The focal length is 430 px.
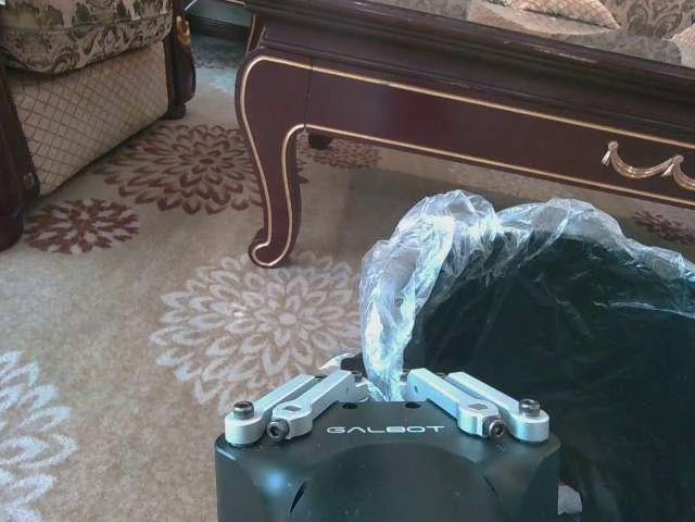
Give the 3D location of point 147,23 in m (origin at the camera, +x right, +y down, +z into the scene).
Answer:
(-0.487, -0.587, 1.024)

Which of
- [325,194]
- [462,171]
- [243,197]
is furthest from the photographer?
[462,171]

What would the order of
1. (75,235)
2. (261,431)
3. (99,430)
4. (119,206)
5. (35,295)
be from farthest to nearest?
(119,206)
(75,235)
(35,295)
(99,430)
(261,431)

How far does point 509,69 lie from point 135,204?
33.69 inches

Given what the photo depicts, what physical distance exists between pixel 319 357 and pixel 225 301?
216 mm

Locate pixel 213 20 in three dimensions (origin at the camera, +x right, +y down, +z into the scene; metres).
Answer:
(-0.808, -1.470, 2.536)

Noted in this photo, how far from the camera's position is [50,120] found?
0.871 meters

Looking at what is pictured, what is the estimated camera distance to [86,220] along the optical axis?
93.4 centimetres

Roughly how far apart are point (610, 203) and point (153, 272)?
1.515m

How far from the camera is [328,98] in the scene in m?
0.696

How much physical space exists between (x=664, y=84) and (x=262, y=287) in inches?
29.18

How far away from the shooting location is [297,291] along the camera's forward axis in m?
0.864

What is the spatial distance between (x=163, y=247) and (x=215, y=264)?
12.4cm

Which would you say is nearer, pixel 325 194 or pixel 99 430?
pixel 99 430

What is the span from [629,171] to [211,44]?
7.963 ft

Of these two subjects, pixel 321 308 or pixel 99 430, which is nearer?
pixel 99 430

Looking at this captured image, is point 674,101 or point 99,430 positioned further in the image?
point 674,101

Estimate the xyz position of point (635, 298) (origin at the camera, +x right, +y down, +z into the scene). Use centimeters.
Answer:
(16.7, 1.9, 24.6)

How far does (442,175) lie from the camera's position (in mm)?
1480

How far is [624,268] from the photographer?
24.1 centimetres

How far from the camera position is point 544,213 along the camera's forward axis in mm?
248

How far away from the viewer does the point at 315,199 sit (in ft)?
3.898

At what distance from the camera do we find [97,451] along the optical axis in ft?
1.805
